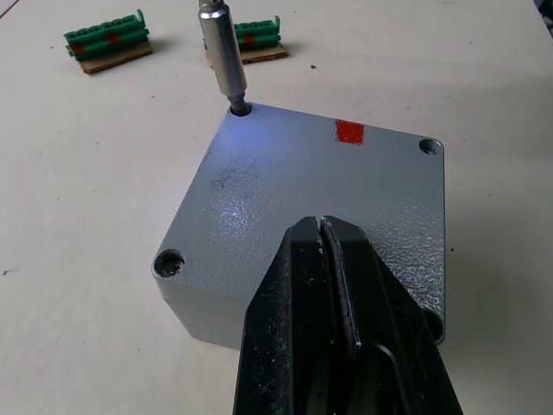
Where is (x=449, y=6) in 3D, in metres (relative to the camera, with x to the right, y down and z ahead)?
(0.135, -0.157, 0.282)

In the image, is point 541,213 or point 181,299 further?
point 541,213

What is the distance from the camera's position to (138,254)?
16.2 cm

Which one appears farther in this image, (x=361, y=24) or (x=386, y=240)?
(x=361, y=24)

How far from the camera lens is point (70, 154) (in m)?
0.191

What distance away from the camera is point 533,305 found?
0.514 ft

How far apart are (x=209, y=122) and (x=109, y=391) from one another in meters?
0.136

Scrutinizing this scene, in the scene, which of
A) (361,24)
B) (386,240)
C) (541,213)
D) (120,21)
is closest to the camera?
(386,240)

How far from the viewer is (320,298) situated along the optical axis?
0.066 metres

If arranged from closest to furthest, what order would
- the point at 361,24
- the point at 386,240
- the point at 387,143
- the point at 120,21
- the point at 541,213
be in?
the point at 386,240 < the point at 387,143 < the point at 541,213 < the point at 120,21 < the point at 361,24

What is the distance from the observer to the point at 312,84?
225 mm

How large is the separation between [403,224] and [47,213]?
0.156 metres

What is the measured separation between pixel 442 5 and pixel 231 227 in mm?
279

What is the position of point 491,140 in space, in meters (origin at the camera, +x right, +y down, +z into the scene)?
(0.123, -0.038, 0.208)

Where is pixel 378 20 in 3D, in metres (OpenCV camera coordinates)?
(0.075, -0.136, 0.266)

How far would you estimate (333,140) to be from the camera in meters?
0.126

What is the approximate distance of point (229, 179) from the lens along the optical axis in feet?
0.379

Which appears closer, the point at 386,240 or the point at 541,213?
the point at 386,240

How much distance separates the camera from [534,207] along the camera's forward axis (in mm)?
184

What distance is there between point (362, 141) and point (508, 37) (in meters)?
0.220

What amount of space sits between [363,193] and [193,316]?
64mm

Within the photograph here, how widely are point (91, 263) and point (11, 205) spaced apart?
0.053 meters

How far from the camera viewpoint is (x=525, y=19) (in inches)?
10.90
